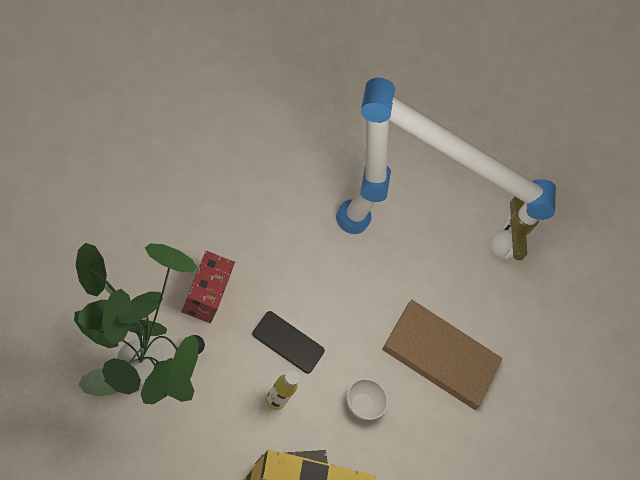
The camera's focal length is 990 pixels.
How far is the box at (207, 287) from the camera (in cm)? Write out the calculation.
Real size ~ 13.9 cm
Endpoints: (196, 317), (220, 256)
Size in the image = sqrt((220 - 196)**2 + (317 - 256)**2) = 66 px
Depth = focal length * real size / size in the image = 990 * 13.9 / 66 = 208.5 cm
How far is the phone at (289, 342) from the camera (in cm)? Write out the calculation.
Real size ~ 15.3 cm
Endpoints: (260, 322), (317, 362)
Size in the image = sqrt((317 - 260)**2 + (362 - 322)**2) = 70 px
Depth = focal length * real size / size in the image = 990 * 15.3 / 70 = 216.4 cm
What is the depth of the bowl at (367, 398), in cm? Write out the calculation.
Real size ~ 8.6 cm
Endpoints: (367, 379), (367, 419)
Size in the image = 419 - 379 = 40 px
Depth = focal length * real size / size in the image = 990 * 8.6 / 40 = 212.8 cm
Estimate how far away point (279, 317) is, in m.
2.182
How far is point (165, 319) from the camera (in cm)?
211.1
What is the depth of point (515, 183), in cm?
211.8
